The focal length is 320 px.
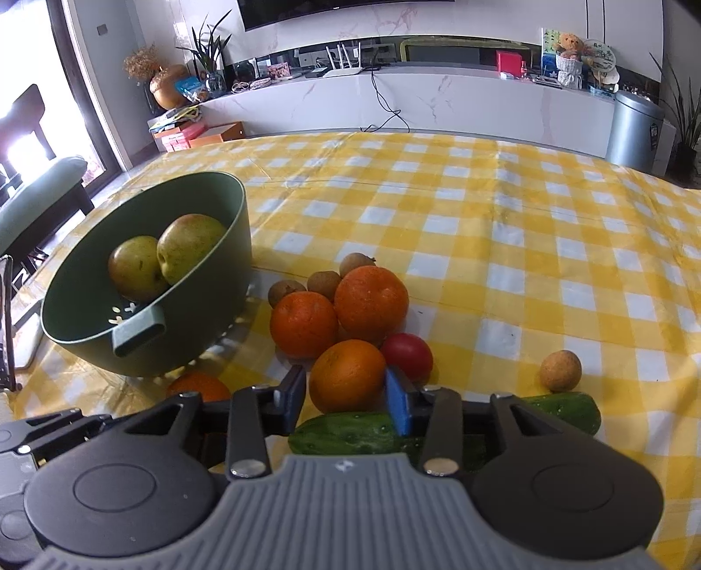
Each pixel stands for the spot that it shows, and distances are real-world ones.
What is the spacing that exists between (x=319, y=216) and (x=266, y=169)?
6.86 inches

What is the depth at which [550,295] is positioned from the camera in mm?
216

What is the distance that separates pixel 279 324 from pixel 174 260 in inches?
4.32

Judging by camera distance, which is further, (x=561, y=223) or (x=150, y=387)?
(x=561, y=223)

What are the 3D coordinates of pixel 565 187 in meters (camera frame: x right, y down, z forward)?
(0.262, -0.127, 0.311)

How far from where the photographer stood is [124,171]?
2.18 metres

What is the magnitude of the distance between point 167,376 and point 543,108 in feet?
5.58

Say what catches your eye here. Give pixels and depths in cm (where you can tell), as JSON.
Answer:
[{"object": "red tomato", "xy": [410, 355], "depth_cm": 18.0}, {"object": "cucumber", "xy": [346, 434], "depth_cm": 13.3}, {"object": "grey bin", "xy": [633, 132]}, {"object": "phone", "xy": [7, 325]}]

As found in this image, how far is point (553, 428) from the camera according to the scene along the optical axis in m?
0.07

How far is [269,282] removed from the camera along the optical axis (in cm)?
27.3

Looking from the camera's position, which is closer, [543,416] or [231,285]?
[543,416]

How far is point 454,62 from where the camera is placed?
138.7cm

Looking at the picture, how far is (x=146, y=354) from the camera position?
0.580 ft

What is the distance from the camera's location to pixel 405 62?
1470mm

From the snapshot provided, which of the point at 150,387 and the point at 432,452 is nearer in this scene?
the point at 432,452

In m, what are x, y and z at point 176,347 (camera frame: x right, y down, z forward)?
(-0.108, 0.034, 0.190)

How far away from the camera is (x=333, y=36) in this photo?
4.775 ft

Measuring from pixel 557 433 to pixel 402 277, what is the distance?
0.647 feet
